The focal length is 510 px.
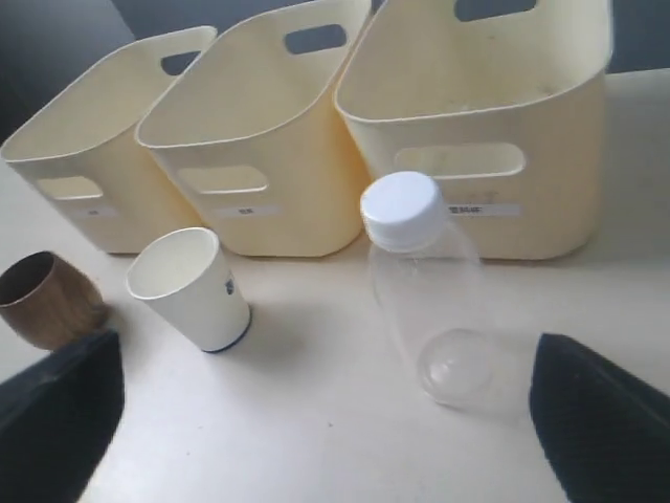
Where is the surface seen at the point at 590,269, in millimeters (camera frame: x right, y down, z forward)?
(181, 28, 366)

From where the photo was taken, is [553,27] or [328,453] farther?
[553,27]

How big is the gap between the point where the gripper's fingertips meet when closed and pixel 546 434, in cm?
4.9

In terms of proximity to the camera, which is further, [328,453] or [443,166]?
[443,166]

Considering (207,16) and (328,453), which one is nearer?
(328,453)

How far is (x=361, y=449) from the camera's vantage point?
32.6 centimetres

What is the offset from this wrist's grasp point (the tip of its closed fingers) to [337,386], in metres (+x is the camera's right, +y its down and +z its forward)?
(0.003, 0.078, 0.244)

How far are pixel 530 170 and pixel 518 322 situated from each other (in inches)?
4.18

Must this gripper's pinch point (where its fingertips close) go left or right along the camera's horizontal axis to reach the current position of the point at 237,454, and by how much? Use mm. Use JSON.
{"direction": "left", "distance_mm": 65}

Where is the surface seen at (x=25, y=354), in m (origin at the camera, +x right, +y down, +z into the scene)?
(-0.299, 0.122, 0.506)

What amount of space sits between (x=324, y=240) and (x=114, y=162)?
0.642ft

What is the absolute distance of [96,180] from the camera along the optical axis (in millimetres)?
467

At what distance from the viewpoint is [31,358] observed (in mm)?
499

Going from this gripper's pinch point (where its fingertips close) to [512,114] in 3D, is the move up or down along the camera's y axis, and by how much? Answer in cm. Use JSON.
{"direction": "up", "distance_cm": 9.6}

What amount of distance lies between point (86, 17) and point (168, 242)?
1056 mm

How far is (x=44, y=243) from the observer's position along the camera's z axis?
65.8 cm

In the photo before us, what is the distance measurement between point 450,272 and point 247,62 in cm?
40.6

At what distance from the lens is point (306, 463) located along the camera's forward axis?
331 mm

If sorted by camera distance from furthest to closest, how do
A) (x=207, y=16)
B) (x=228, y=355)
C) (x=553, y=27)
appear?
(x=207, y=16), (x=553, y=27), (x=228, y=355)

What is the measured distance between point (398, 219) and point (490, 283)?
17.8cm

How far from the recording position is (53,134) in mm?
571

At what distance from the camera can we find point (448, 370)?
31.9 centimetres

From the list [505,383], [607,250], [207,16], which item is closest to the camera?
[505,383]

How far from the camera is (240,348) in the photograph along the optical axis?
0.42 m

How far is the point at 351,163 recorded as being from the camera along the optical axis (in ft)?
1.38

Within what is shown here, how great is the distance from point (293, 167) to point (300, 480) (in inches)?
8.36

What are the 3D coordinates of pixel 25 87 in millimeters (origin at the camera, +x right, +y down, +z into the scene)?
(-914, -421, 1546)
